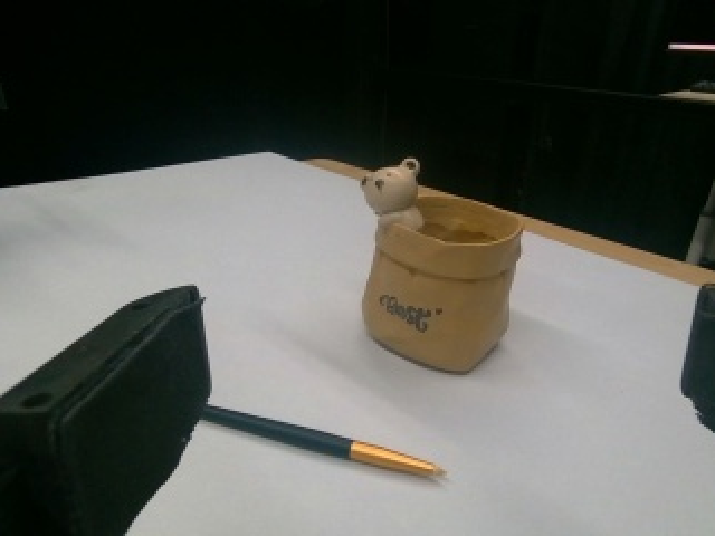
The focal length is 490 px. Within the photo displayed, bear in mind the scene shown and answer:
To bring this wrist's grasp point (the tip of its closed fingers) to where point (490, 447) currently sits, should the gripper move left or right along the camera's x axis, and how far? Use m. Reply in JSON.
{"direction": "right", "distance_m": 0.041}

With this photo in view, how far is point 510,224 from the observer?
0.859ft

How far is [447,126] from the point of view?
1.575m

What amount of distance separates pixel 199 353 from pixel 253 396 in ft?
0.575

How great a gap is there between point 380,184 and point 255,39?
1.233 metres

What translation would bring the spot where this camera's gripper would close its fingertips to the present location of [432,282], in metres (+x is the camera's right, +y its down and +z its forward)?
(0.019, 0.001, 0.128)

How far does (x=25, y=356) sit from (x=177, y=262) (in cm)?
12.9

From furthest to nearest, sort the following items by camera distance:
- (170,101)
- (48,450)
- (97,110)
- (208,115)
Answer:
(208,115), (170,101), (97,110), (48,450)

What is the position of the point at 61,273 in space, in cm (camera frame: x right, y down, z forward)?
(-21.0, 0.4, 36.4)

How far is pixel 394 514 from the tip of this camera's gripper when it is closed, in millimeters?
115

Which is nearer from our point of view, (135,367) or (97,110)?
(135,367)

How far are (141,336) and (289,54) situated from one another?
1.476 m

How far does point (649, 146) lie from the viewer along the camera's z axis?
69.50 inches

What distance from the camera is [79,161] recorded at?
3.510ft

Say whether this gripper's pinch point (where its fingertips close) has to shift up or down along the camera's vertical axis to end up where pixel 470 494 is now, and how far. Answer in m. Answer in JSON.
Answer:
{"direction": "down", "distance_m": 0.085}

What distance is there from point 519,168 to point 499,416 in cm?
149.3

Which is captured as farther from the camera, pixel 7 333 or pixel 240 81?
pixel 240 81

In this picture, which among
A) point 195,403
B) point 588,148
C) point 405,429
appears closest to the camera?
point 195,403

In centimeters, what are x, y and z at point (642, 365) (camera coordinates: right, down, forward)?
(16.7, 5.7, 27.0)

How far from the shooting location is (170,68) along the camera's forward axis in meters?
1.159

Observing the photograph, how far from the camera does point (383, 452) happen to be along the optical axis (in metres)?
0.202

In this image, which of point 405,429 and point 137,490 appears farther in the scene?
point 405,429

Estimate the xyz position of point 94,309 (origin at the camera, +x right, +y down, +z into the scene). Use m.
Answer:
(-0.165, 0.026, 0.321)

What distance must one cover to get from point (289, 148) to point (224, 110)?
25.1 centimetres

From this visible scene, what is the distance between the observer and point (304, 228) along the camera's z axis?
1.493ft

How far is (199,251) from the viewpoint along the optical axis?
405mm

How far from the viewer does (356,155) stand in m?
1.623
